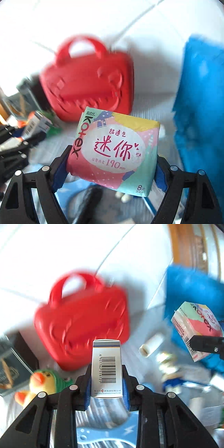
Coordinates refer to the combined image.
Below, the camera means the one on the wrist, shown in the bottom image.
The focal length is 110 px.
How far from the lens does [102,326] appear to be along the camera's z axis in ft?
0.97

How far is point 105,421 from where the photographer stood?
20.7 cm

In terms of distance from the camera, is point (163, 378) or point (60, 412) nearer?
point (60, 412)

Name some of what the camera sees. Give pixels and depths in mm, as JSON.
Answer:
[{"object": "barcode box", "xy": [106, 368], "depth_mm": 104}, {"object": "striped tabletop", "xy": [102, 415], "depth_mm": 221}]

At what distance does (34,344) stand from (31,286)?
0.24 m

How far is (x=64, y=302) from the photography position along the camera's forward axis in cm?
22.9

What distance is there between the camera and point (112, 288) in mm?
280

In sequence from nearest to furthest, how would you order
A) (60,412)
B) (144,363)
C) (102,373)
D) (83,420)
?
(60,412)
(102,373)
(83,420)
(144,363)

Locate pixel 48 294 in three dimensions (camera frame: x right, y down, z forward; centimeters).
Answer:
(-22.5, -15.2, 31.3)

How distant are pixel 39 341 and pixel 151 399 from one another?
1.483 ft

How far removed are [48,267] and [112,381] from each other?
395 millimetres

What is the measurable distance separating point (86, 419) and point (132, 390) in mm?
241

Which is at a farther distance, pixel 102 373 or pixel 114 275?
pixel 114 275

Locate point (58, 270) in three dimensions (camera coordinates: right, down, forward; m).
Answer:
(-0.184, -0.237, 0.290)

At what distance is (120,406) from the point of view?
0.24 metres

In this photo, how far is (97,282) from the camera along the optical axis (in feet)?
0.86

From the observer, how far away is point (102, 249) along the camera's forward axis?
12.93 inches

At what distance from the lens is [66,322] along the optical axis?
9.12 inches
